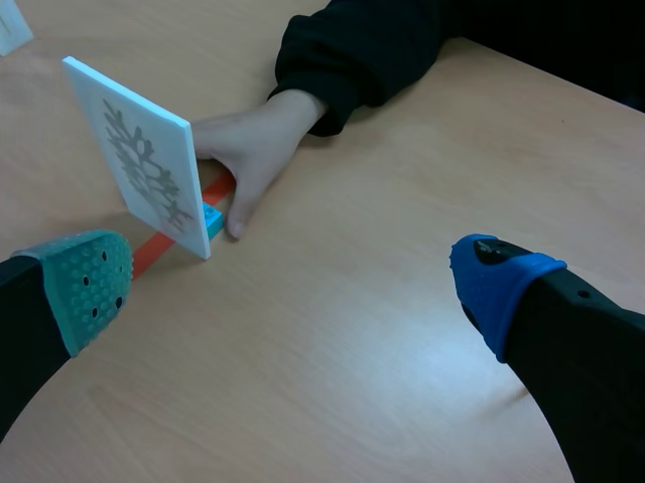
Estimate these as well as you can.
From where the picture was taken, the spot at (437, 169) is about 424 mm away.
The vector from the spot at (450, 440) to the spot at (437, 169) has a length of 264 mm.
Between the spot at (213, 451) and the spot at (245, 54), the one closer to the camera is the spot at (213, 451).
